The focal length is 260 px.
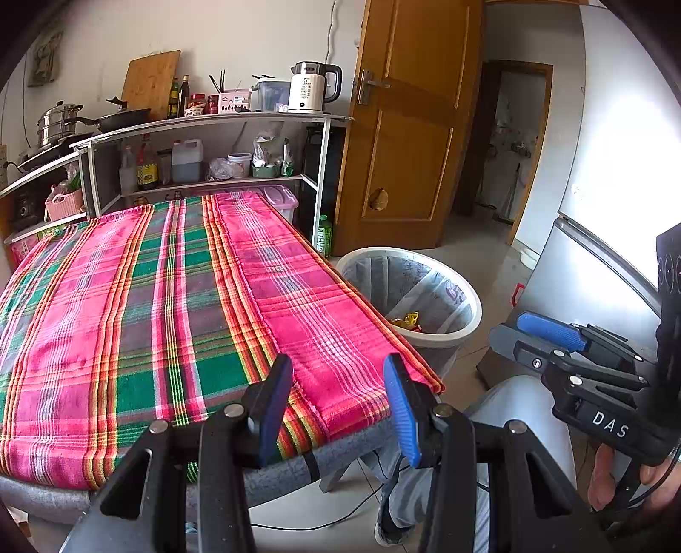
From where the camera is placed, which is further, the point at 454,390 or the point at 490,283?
the point at 490,283

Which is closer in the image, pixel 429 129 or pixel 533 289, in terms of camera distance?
pixel 533 289

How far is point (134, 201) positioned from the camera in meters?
1.01

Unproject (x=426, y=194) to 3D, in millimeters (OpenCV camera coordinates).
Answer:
(530, -580, 1403)

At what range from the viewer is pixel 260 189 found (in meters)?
1.24

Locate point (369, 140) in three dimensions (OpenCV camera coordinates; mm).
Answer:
(154, -718, 1082)

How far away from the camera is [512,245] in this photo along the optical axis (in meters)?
2.14

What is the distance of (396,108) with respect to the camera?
3.321 feet

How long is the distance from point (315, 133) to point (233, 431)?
1501mm

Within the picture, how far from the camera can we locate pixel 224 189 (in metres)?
1.19

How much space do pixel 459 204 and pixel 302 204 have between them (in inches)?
78.42

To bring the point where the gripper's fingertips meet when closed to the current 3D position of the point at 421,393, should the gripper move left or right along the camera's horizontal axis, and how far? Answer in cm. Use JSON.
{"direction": "right", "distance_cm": 3.1}

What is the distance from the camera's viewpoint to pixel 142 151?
2.792ft

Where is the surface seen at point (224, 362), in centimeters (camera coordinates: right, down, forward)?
(-9.0, 5.5, 19.0)

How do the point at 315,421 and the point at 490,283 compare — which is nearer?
the point at 315,421

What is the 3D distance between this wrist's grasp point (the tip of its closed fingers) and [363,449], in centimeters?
8.6

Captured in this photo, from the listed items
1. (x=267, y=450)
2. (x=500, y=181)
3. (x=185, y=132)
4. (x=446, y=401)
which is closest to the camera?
(x=267, y=450)

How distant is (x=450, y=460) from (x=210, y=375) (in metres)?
0.18

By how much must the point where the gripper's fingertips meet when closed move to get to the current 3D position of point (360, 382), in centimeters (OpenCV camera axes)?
(1.9, 3.4, 6.3)

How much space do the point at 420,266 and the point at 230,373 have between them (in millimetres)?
412

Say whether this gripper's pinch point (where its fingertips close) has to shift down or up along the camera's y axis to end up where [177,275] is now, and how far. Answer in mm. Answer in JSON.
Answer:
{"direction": "up", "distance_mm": 55}

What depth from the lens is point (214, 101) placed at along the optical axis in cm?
93.9

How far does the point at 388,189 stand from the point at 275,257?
113.6 centimetres

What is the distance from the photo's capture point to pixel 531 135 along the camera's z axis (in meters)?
2.25

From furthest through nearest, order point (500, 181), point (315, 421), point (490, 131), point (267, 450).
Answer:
point (500, 181) → point (490, 131) → point (315, 421) → point (267, 450)

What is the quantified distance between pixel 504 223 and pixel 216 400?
373.2 cm

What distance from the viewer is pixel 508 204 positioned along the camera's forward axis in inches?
117.12
